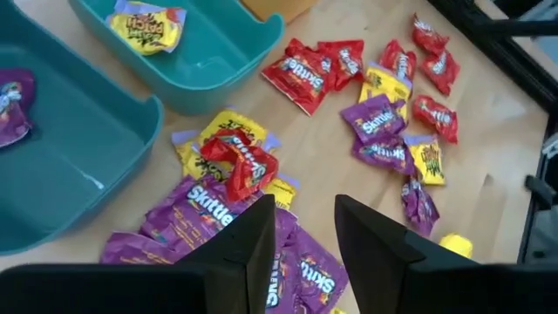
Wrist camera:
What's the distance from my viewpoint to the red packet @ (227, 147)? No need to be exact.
11 inches.
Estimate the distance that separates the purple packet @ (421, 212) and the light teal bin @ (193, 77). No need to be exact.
13 inches.
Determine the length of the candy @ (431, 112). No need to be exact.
3 inches.
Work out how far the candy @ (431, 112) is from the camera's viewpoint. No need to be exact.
17 inches.
